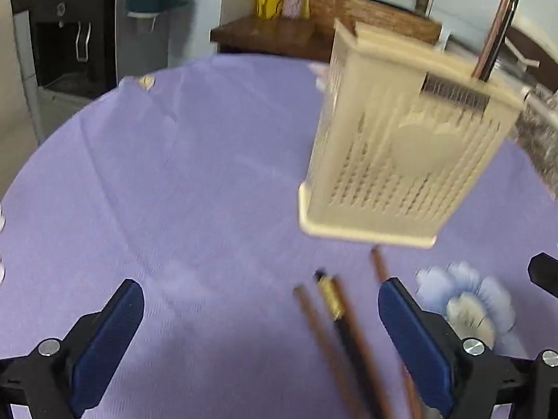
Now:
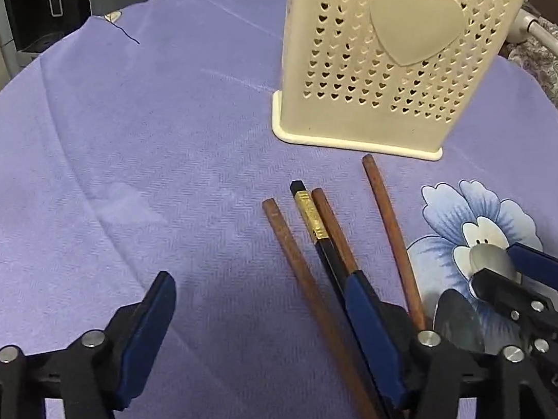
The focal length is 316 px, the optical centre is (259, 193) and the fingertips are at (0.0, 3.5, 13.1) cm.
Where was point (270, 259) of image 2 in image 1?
[299, 331]
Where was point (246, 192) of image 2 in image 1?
[280, 277]
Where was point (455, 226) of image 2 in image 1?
[442, 302]
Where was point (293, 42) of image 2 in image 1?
[325, 161]
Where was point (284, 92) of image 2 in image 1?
[312, 196]
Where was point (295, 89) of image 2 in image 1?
[324, 196]
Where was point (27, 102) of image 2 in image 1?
[72, 168]
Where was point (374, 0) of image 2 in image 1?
[395, 133]
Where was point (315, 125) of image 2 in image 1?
[335, 222]
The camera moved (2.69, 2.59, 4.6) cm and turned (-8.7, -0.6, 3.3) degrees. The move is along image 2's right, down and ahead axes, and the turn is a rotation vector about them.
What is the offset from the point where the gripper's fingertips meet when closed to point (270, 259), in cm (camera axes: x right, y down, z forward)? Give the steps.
Match in image 1: (299, 331)
Lens distortion: too large to triangulate
Depth ≈ 15.4 cm
Right of the camera = (x - centre x) * depth / focal length = (270 - 259) * 15.4 / 316 = 0.5 cm
Down from the camera = (y - centre y) * depth / focal length = (259 - 193) * 15.4 / 316 = 3.2 cm
Offset = (right, down, depth) - fingertips = (0.5, 3.2, 15.4) - (0.0, 3.5, 13.1) = (0.5, -0.3, 2.3) cm
Would closing now pinch that exact spot? no
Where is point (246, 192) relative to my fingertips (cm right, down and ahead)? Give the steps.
Match in image 1: (280, 277)
Lens distortion: small
Corrected for the turn = (280, 277) rotated by (8.7, 0.6, -3.3) degrees = (286, 226)
Parallax in x = 286 - 246 = 40 px
Pixels from centre = 286 - 259 = 27 px
Depth = (focal length * move right - pixels from centre * move ahead) / parallax = (316 * 2.69 - 27 * 4.6) / 40 = (850.04 - 124.2) / 40 = 725.84 / 40 = 18.1 cm
Right of the camera = (x - centre x) * depth / focal length = (246 - 259) * 18.1 / 316 = -0.7 cm
Down from the camera = (y - centre y) * depth / focal length = (192 - 193) * 18.1 / 316 = -0.1 cm
Offset = (right, down, depth) - fingertips = (-0.7, -0.1, 18.1) - (0.0, 3.5, 13.1) = (-0.7, -3.6, 5.0) cm
Would closing now pinch that exact spot? no
